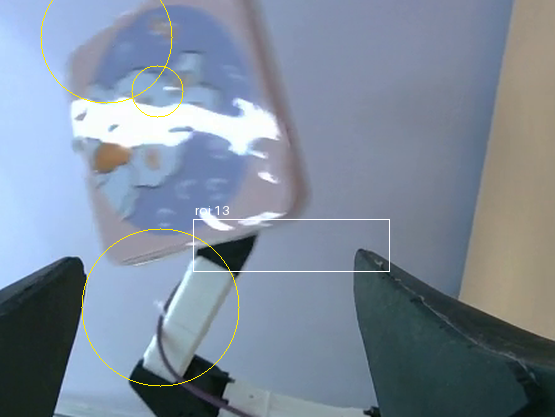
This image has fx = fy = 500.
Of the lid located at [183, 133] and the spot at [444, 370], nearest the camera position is the spot at [444, 370].
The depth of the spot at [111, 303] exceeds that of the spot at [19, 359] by 84 cm.
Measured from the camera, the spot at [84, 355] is 98 cm away.
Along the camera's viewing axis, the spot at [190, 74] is 34 cm out.
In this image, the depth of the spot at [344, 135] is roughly 83 cm.
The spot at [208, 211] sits 34 cm from the camera.
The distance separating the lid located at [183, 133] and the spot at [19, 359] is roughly 26 cm.
